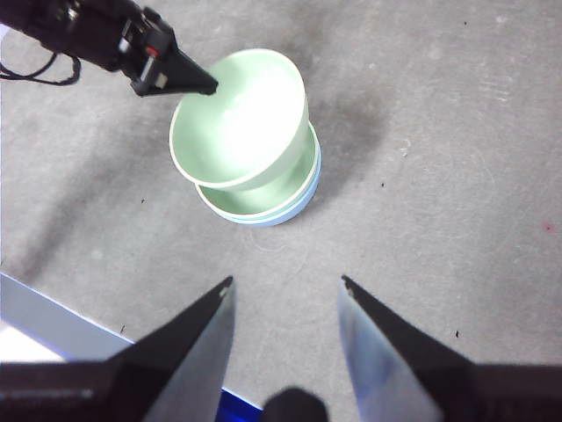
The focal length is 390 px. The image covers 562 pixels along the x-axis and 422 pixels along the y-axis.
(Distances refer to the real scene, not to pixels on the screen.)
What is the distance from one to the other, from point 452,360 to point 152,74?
0.315m

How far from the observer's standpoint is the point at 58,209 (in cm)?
54.0

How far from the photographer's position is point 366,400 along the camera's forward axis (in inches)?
4.00

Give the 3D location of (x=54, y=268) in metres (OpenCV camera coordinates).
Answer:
(-0.294, 0.074, 0.503)

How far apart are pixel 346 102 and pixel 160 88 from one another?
236mm

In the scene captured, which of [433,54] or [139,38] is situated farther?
[433,54]

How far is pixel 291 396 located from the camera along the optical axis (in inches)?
3.59

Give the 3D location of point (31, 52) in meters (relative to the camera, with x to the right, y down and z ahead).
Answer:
(-0.457, -0.280, 0.705)

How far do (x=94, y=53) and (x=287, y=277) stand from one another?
268 millimetres

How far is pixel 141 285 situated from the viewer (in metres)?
0.462

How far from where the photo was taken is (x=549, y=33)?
0.450 m

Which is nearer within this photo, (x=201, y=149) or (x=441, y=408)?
(x=441, y=408)

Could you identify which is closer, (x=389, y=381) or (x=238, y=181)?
(x=389, y=381)

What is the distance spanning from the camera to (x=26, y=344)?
18.48 inches

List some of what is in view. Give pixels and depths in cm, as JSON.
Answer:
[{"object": "held bowl", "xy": [238, 119], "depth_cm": 40.0}, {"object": "blue bowl", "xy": [309, 188], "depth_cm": 39.3}]

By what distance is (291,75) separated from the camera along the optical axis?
349mm

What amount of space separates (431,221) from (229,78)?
24.5 centimetres

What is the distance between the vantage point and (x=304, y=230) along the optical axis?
43.6cm
